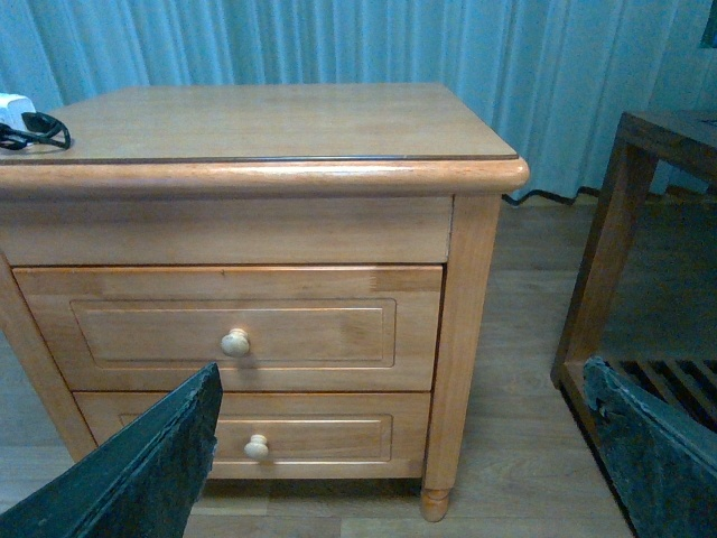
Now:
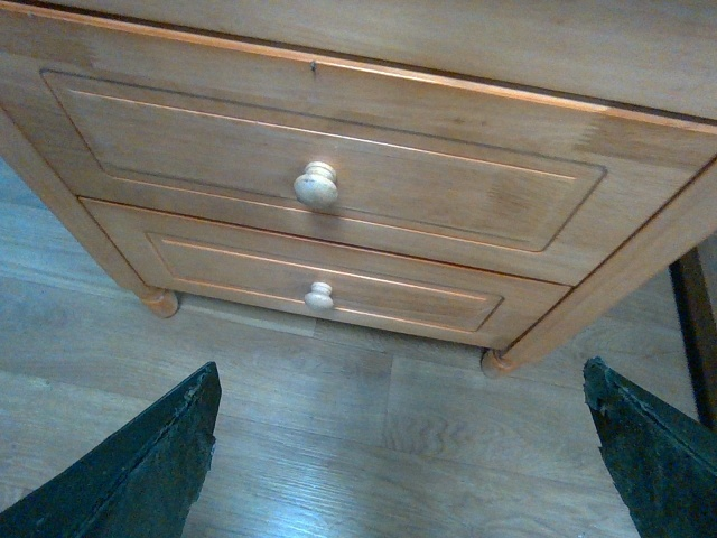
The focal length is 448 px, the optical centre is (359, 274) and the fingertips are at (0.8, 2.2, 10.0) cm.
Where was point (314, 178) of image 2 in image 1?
[232, 336]
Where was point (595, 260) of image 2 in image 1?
[429, 364]
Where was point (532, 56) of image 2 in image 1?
[326, 249]
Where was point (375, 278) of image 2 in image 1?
[295, 420]
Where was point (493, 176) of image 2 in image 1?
[337, 317]
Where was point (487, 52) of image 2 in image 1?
[304, 250]
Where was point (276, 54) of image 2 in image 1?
[203, 270]
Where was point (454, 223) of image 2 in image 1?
[330, 356]
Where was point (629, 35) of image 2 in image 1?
[363, 232]
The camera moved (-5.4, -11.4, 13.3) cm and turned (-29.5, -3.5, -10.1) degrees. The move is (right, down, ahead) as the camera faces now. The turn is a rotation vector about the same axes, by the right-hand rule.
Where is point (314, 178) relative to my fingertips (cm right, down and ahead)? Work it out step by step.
Match in image 1: (232, 336)
Lens distortion: small
With the camera's turn undone = (232, 336) rotated by (29.5, 3.5, 10.1) degrees = (265, 75)
Disparity in y = 75 − 178 = -103 px
Pixels from centre = 75 − 274 = -199 px
Depth = (focal length × move down − pixels from centre × move ahead) / disparity = (448 × (-11.4) − (-199) × 13.3) / (-103) = (-5107.2 − (-2646.7)) / (-103) = -2460.5 / (-103) = 23.9 cm
Right of the camera = (x − centre x) × depth / focal length = (314 − 359) × 23.9 / 448 = -2.4 cm
Down from the camera = (y − centre y) × depth / focal length = (178 − 274) × 23.9 / 448 = -5.1 cm
Offset = (right, down, depth) − fingertips = (-2.4, -5.1, 23.9) − (0.8, 2.2, 10.0) = (-3.2, -7.3, 13.9) cm
Would the fingertips close on that exact spot? no
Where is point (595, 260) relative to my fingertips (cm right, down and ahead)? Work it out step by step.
Match in image 1: (429, 364)
Lens distortion: small
With the camera's turn undone = (429, 364) rotated by (29.5, 3.5, 10.1) degrees = (463, 142)
Disparity in x = 463 − 595 = -132 px
Pixels from centre = 463 − 359 = 104 px
Depth = (focal length × move right − pixels from centre × move ahead) / disparity = (448 × (-5.4) − 104 × 13.3) / (-132) = (-2419.2 − 1383.2) / (-132) = -3802.4 / (-132) = 28.8 cm
Right of the camera = (x − centre x) × depth / focal length = (595 − 359) × 28.8 / 448 = 15.2 cm
Down from the camera = (y − centre y) × depth / focal length = (260 − 274) × 28.8 / 448 = -0.9 cm
Offset = (right, down, depth) − fingertips = (15.2, -0.9, 28.8) − (0.8, 2.2, 10.0) = (14.4, -3.1, 18.8) cm
Would the fingertips close on that exact spot? no
